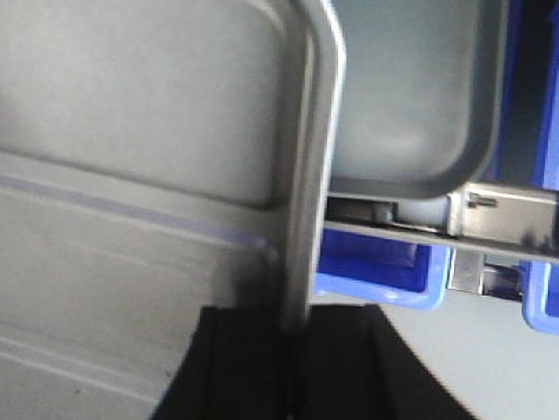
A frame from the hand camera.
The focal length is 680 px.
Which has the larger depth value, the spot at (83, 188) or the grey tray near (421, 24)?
the grey tray near (421, 24)
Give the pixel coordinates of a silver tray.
(50, 134)
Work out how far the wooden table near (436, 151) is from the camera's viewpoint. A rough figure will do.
not found
